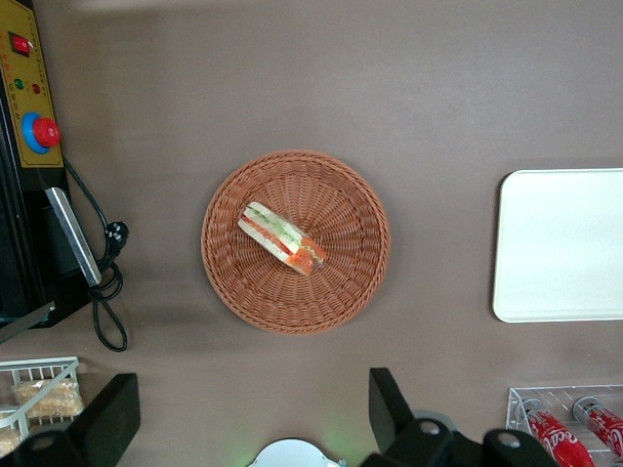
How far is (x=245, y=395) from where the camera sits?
0.72 m

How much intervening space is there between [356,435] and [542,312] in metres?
0.41

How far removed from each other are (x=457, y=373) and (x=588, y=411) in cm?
24.1

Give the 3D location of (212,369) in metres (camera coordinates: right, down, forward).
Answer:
(-0.179, 0.246, 0.713)

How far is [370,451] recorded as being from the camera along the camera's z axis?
29.32 inches

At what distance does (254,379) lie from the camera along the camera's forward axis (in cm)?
71.8

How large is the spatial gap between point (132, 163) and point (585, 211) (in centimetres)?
75.9

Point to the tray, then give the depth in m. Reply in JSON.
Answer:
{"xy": [569, 246], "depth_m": 0.679}

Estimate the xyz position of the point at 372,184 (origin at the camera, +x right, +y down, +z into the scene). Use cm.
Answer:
(10.1, -8.0, 66.1)

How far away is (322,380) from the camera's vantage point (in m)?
0.72

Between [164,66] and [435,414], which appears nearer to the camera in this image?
[164,66]

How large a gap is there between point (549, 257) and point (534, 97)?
0.27 meters

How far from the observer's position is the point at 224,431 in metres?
0.73

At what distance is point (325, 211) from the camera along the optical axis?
652 mm

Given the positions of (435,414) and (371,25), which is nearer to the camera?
(371,25)

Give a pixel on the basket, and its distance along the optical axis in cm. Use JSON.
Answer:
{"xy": [338, 287], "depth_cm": 66.9}

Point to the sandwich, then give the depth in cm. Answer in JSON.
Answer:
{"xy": [284, 238], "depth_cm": 56.1}

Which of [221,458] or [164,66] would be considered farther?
[221,458]

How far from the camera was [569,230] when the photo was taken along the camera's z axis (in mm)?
674

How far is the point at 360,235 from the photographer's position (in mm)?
656
